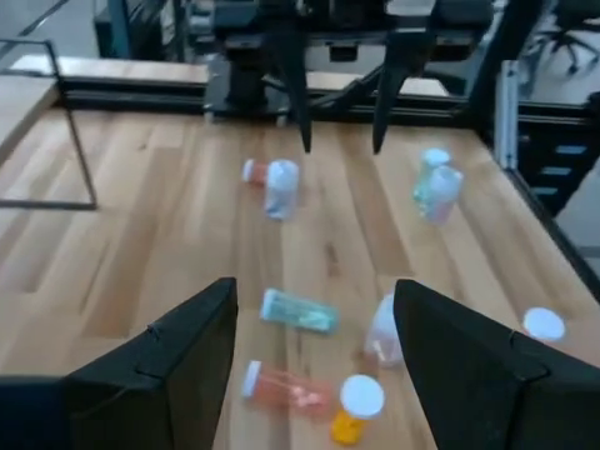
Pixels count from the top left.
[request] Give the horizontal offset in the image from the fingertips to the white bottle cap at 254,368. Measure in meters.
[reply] left: 0.035 meters
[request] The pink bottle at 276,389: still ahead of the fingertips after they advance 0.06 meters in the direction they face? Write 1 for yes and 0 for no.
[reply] 1
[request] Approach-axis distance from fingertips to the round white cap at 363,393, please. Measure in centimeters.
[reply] 10.3 centimeters
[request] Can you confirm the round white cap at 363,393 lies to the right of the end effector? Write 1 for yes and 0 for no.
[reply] 1
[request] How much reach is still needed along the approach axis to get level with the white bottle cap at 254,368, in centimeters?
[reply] 15.9 centimeters
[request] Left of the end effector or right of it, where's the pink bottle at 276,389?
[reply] left
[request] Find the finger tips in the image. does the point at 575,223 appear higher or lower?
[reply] higher
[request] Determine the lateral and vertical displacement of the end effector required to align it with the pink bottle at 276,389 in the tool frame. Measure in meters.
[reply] left: 0.018 meters, then down: 0.168 meters
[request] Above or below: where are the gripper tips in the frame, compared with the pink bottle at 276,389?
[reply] above
